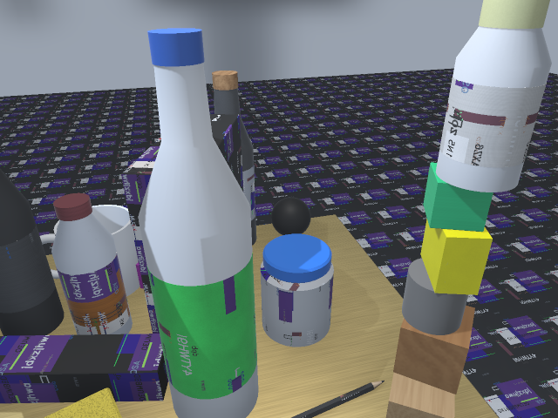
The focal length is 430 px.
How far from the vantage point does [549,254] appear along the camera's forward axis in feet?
5.705

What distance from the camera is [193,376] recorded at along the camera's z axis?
0.319m

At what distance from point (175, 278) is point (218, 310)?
39mm

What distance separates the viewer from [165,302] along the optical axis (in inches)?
11.52

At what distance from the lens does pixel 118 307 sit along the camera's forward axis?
425mm

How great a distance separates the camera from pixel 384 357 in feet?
1.367

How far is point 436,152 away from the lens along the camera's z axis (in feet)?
9.108

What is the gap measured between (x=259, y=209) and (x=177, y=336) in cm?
180.3

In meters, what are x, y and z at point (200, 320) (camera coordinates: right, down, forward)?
(-0.054, 0.076, 0.292)

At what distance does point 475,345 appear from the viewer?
4.300ft

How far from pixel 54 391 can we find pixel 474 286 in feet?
1.144

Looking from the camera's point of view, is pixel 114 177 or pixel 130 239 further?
pixel 114 177

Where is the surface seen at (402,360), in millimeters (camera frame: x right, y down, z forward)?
(91, 112, 313)

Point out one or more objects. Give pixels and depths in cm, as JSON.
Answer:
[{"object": "jar", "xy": [296, 289], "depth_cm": 38.9}, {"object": "bottle", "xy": [198, 244], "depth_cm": 26.4}, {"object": "ball", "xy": [290, 216], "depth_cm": 58.0}, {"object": "cylinder", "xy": [431, 304], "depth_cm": 28.4}]

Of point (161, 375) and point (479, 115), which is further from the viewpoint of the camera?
point (161, 375)

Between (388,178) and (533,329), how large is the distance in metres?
1.203

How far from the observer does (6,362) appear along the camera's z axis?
36.7cm

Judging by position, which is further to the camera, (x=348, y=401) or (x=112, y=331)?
(x=112, y=331)
